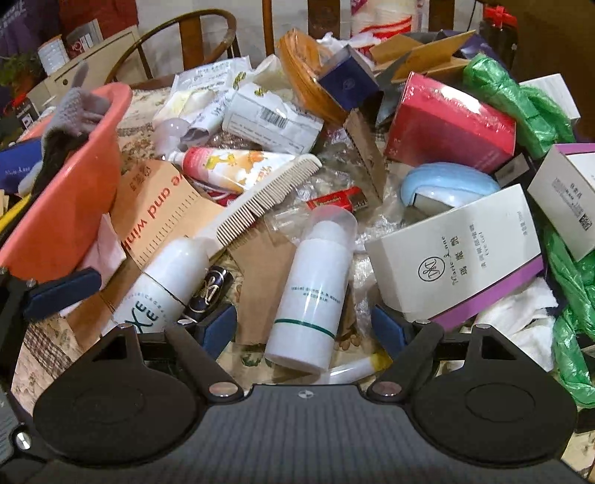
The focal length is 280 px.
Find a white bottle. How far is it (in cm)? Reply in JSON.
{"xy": [300, 341], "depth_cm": 12.8}
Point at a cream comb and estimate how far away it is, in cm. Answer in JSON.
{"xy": [271, 190], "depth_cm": 21.2}
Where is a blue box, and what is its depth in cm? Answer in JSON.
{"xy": [346, 77], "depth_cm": 18.3}
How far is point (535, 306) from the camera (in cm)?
11.4
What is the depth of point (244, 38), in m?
1.067
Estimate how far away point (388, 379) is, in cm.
6.2
